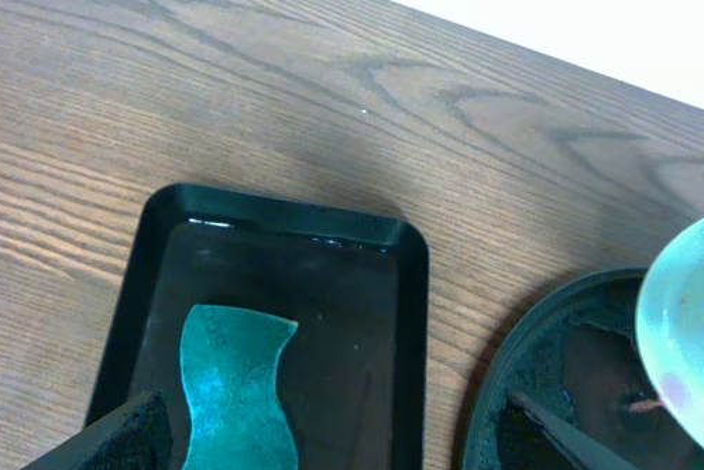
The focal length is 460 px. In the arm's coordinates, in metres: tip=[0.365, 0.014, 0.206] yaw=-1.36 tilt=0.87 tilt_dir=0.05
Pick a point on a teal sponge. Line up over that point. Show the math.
Teal sponge: at (241, 402)
Spot straight below the gripper: (271, 434)
Gap right in the image ≈ -0.018 m
Gap up in the image ≈ 0.016 m
Image right, in the arm's axes = (cos(yaw), sin(yaw)) = (cos(-1.36), sin(-1.36)) = (0.209, -0.978)
Image up, in the arm's axes = (-sin(yaw), cos(yaw)) = (0.978, 0.209)
Move = gap right * image right + gap up * image up = -0.018 * (0.209, -0.978) + 0.016 * (0.978, 0.209) = (0.012, 0.021) m
New position = tip + move = (0.365, 0.014) + (0.012, 0.021) = (0.377, 0.035) m
Distance to move = sqrt(0.012^2 + 0.021^2) = 0.024 m
Already lined up (within 0.02 m)? 0.024 >= 0.02, so no
